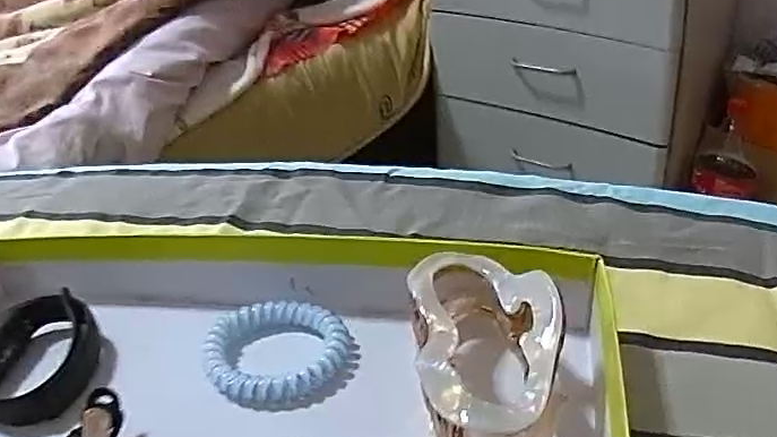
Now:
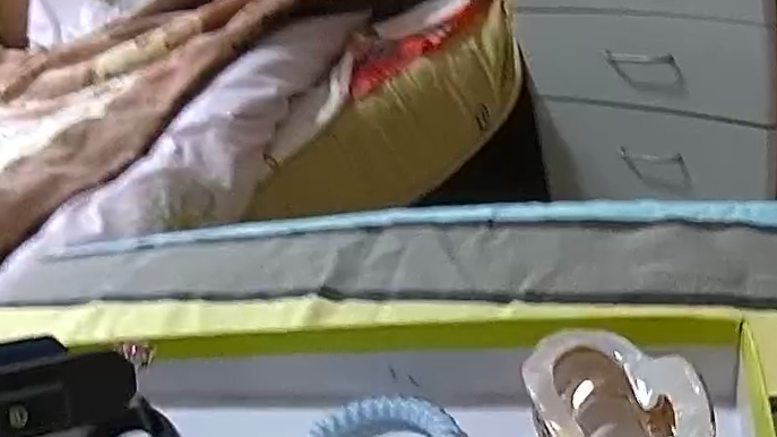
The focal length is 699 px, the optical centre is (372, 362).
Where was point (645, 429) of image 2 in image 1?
[507, 338]
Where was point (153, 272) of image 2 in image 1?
[73, 195]
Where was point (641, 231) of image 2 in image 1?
[521, 196]
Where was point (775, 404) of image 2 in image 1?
[623, 336]
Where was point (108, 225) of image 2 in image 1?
[23, 162]
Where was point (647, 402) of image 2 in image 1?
[510, 308]
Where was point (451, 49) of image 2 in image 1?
[365, 39]
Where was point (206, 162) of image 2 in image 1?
[121, 115]
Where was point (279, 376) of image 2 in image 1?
[191, 279]
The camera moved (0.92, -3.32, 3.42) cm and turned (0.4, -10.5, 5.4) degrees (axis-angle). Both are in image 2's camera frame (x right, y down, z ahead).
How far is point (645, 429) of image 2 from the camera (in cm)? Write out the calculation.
In image 1: (507, 338)
Lens distortion: too large to triangulate
Estimated depth ≈ 17.4 cm
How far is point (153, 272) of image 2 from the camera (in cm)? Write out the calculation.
In image 1: (73, 195)
Lens distortion: too large to triangulate
Estimated depth ≈ 37.8 cm
